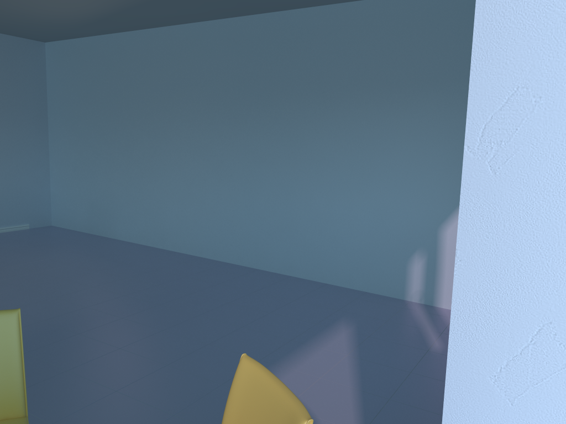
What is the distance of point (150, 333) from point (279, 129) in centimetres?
230

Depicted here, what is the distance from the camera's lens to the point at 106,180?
613cm

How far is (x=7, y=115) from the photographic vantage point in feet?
20.5

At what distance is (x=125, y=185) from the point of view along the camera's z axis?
5.92 m

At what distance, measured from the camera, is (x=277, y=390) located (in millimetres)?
1119

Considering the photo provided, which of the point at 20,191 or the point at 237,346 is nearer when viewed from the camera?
the point at 237,346

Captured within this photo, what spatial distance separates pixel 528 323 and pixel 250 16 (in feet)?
15.7

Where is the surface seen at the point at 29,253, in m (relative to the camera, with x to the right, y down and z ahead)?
(-2.73, 0.44, 5.27)

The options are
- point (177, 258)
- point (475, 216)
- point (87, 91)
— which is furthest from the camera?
point (87, 91)

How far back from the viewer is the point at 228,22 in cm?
500

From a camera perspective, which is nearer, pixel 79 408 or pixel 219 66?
pixel 79 408

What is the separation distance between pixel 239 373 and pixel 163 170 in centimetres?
454

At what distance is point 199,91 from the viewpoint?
17.0 ft

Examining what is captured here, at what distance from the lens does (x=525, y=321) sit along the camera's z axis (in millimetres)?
617

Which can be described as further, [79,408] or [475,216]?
[79,408]

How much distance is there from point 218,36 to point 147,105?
1.17 meters

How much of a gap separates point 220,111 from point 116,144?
5.48ft

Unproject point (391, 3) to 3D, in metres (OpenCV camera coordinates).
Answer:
(0.91, -1.76, 4.11)

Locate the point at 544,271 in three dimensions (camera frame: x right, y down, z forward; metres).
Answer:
(0.32, 0.07, 0.60)

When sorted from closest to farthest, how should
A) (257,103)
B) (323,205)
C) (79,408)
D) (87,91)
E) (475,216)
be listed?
(475,216) → (79,408) → (323,205) → (257,103) → (87,91)

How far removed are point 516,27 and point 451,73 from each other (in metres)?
3.53

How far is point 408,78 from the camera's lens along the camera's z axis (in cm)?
402

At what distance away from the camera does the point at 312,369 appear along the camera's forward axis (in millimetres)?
2740
